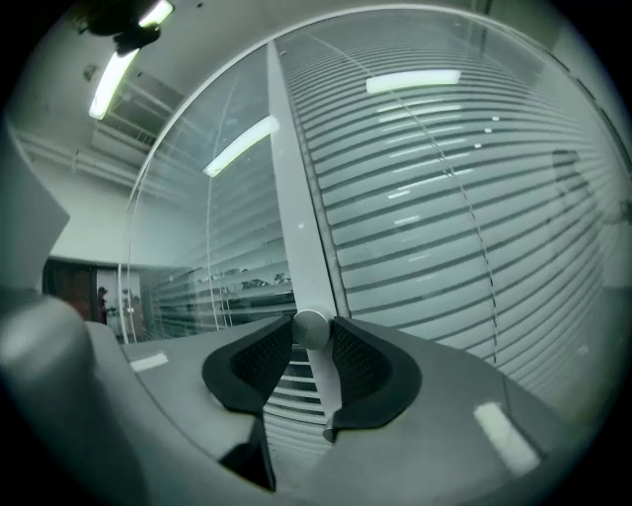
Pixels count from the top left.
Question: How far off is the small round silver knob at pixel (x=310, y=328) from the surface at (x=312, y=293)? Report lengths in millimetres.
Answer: 29 millimeters.

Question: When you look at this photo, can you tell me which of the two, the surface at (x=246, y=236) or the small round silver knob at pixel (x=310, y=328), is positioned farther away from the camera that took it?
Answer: The surface at (x=246, y=236).

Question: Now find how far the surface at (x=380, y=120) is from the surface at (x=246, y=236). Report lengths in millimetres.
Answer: 212 millimeters.

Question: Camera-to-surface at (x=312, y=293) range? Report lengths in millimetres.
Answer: 115 millimeters.

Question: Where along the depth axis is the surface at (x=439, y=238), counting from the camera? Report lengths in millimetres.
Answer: 101 millimeters.

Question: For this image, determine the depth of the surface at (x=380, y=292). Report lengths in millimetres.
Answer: 114 millimeters.

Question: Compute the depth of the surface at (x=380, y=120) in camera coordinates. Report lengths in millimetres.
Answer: 130 millimeters.

